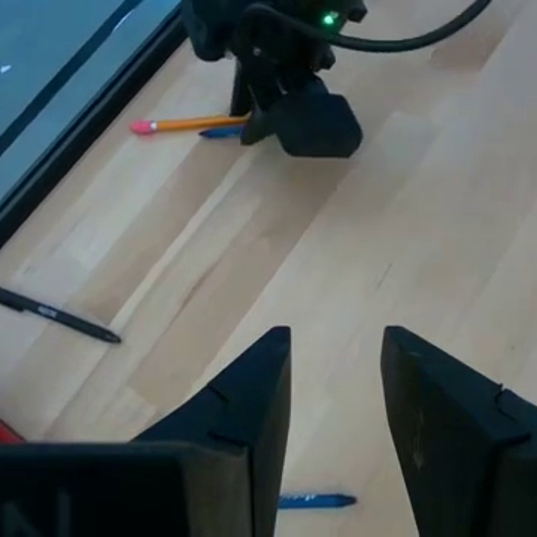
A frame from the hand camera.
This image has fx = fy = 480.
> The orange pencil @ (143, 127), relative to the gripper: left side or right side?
Left, I think.
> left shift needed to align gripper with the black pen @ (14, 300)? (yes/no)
yes
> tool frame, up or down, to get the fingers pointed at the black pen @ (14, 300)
Go down.
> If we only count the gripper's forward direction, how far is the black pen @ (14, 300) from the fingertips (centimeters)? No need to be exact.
It's 29cm.
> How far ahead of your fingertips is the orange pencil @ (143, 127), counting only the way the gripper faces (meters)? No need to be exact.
0.39m forward.
